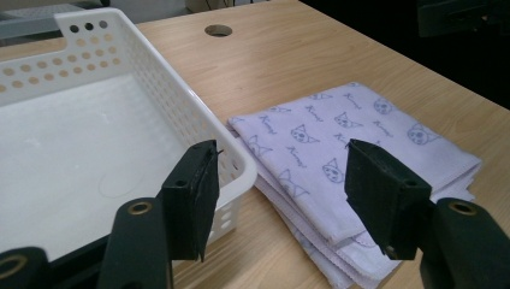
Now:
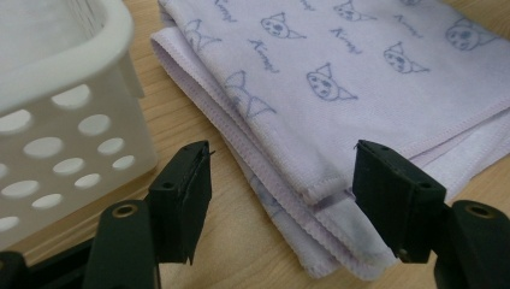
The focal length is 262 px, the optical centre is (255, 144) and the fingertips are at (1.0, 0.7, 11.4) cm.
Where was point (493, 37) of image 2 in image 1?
[436, 137]
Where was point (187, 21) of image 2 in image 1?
[249, 136]
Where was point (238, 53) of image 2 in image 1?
[283, 157]
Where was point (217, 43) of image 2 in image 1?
[270, 152]
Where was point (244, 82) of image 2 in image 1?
[290, 176]
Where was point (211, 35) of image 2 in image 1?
[265, 146]
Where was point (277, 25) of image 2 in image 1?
[301, 134]
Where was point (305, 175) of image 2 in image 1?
[329, 228]
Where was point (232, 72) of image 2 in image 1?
[282, 170]
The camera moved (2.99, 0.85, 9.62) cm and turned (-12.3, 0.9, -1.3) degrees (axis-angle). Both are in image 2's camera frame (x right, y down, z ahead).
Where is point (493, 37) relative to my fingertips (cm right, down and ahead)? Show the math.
In image 1: (436, 137)
Lens distortion: small
Without the rotation = (436, 137) rotated by (12.3, -0.9, 1.3) degrees = (436, 84)
Parallax in x = 436 − 493 = -57 px
Pixels from centre = 436 − 255 = 181 px
Depth = (focal length × move right − pixels from centre × move ahead) ÷ parallax = (262 × 2.99 − 181 × 9.62) ÷ (-57) = (783.38 − 1741.22) ÷ (-57) = -957.84 ÷ (-57) = 16.8 cm
Right of the camera = (x − centre x) × depth ÷ focal length = (493 − 255) × 16.8 ÷ 262 = 15.3 cm
Down from the camera = (y − centre y) × depth ÷ focal length = (37 − 144) × 16.8 ÷ 262 = -6.9 cm
From the fingertips = (right, down, depth) − fingertips = (15.3, -6.9, 16.8) − (1.0, 0.7, 11.4) = (14.3, -7.6, 5.4) cm
If I closed now, would that point be between the fingertips? no
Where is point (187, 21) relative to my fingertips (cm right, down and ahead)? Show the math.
In image 1: (249, 136)
Lens distortion: small
Without the rotation = (249, 136) rotated by (12.3, -0.9, 1.3) degrees = (245, 78)
Parallax in x = 245 − 187 = 58 px
Pixels from centre = 245 − 255 = -10 px
Depth = (focal length × move right − pixels from centre × move ahead) ÷ parallax = (262 × 2.99 − (-10) × 9.62) ÷ 58 = (783.38 − (-96.2)) ÷ 58 = 879.58 ÷ 58 = 15.2 cm
Right of the camera = (x − centre x) × depth ÷ focal length = (187 − 255) × 15.2 ÷ 262 = -3.9 cm
Down from the camera = (y − centre y) × depth ÷ focal length = (21 − 144) × 15.2 ÷ 262 = -7.1 cm
From the fingertips = (right, down, depth) − fingertips = (-3.9, -7.1, 15.2) − (1.0, 0.7, 11.4) = (-4.9, -7.8, 3.8) cm
If I closed now, would that point be between the fingertips? no
